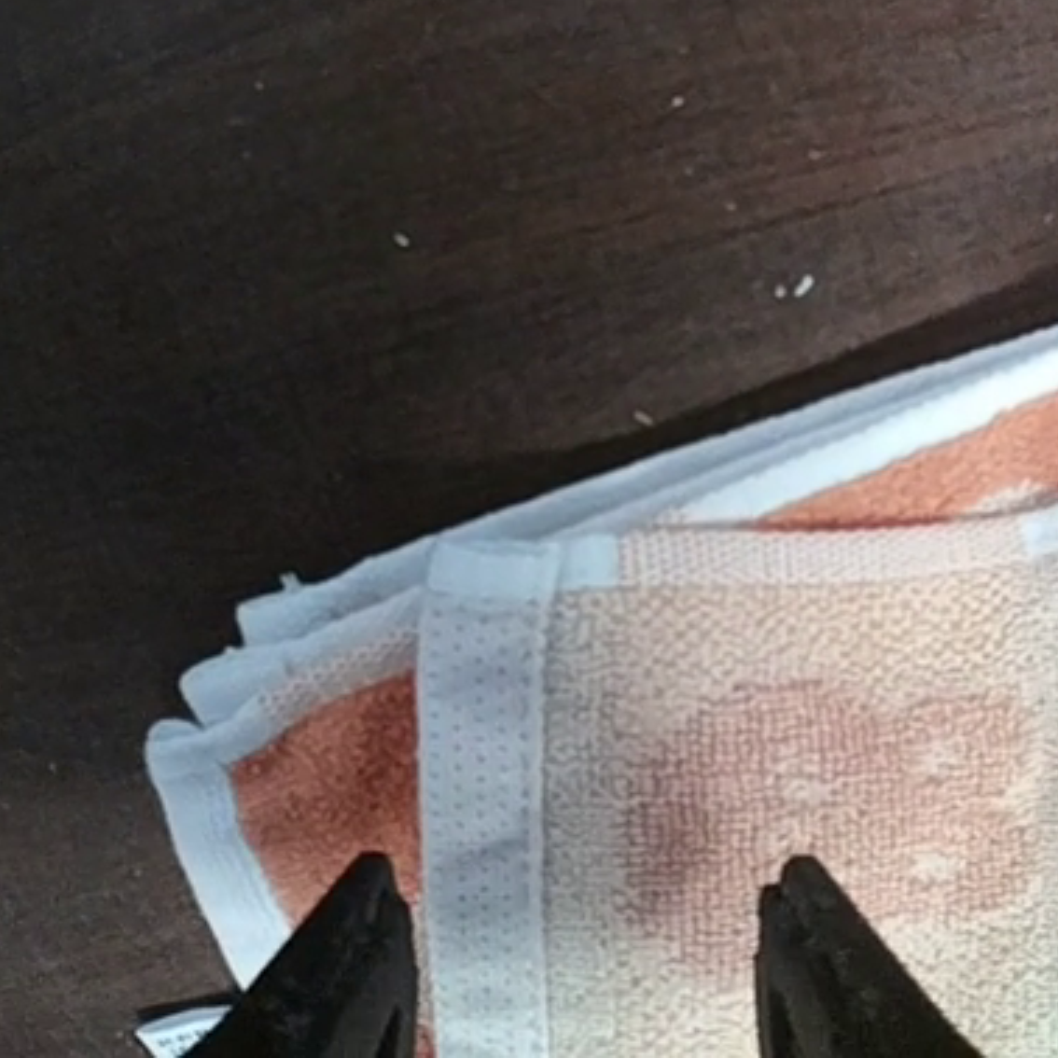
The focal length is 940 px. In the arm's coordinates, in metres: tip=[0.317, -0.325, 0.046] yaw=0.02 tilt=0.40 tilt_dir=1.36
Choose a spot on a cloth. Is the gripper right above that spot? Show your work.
Cloth: at (1045, 631)
Spot straight below the gripper: (575, 852)
Error right in the picture ~ 0.065 m
Error up in the picture ~ 0.023 m
Picture right, in the arm's axes = (cos(yaw), sin(yaw)) = (cos(0.02), sin(0.02)) = (1.000, 0.020)
Picture up, in the arm's axes = (-sin(yaw), cos(yaw)) = (-0.020, 1.000)
Move = error right * picture right + error up * picture up = 0.065 * (1.000, 0.020) + 0.023 * (-0.020, 1.000) = (0.065, 0.024) m
Target = tip + move = (0.317, -0.325) + (0.065, 0.024) = (0.382, -0.301) m
Distance to move = sqrt(0.065**2 + 0.024**2) = 0.069 m
Lined up (within 0.02 m)? 0.069 >= 0.02, so no
